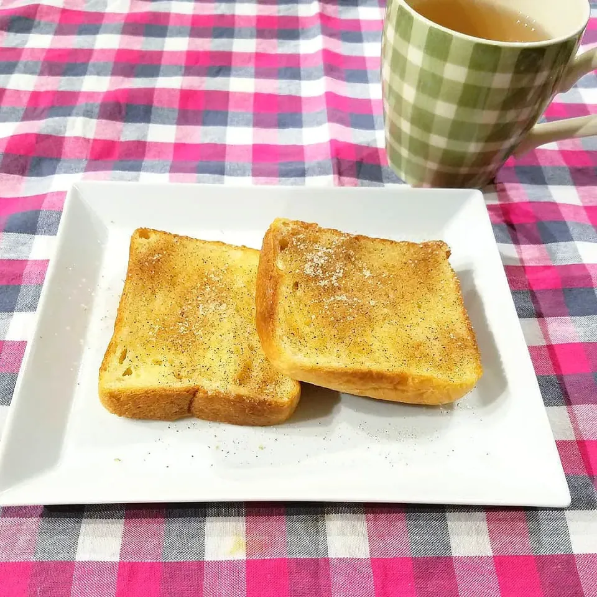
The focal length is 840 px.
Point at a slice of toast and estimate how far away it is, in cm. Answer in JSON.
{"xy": [364, 314], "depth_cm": 40.1}
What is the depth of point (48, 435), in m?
0.369
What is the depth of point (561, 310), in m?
0.456
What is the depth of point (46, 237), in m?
0.475
